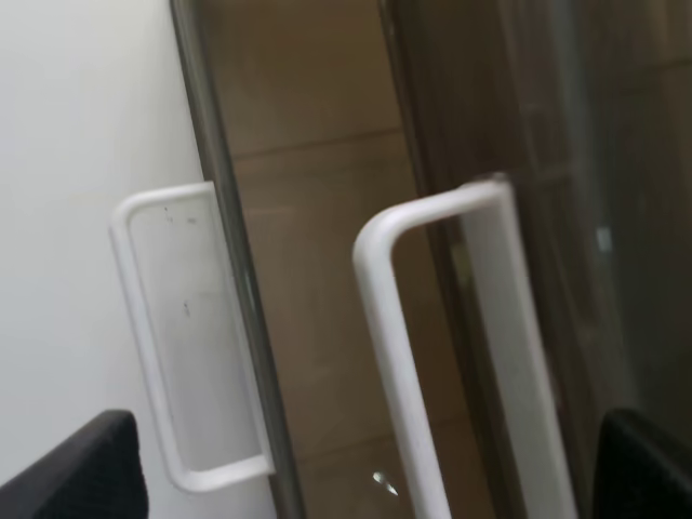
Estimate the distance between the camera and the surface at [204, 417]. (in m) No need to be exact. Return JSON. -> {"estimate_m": 0.28}
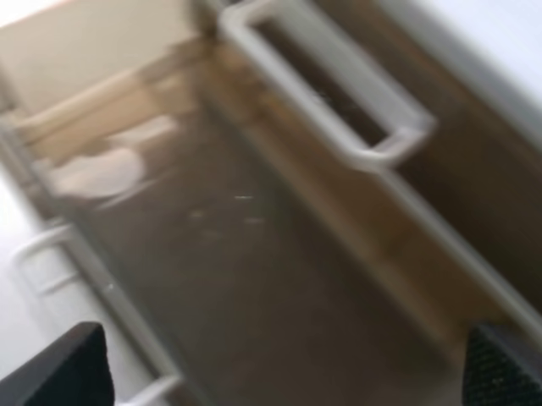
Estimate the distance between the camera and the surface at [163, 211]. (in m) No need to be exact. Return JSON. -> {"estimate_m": 0.40}
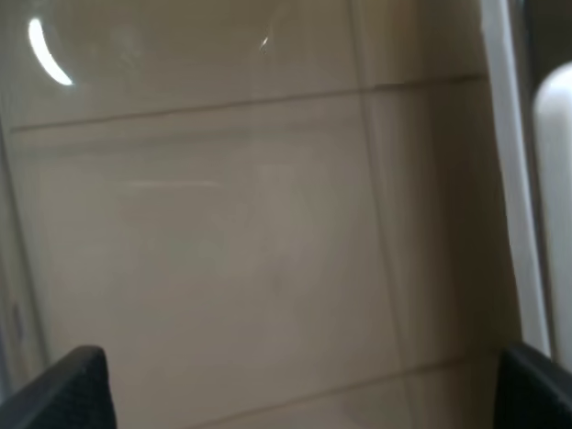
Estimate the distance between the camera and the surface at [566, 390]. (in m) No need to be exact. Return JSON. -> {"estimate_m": 0.09}
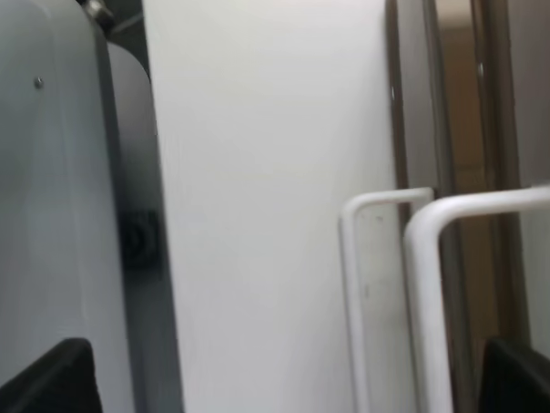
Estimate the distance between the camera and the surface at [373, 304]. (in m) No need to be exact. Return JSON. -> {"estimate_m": 0.27}
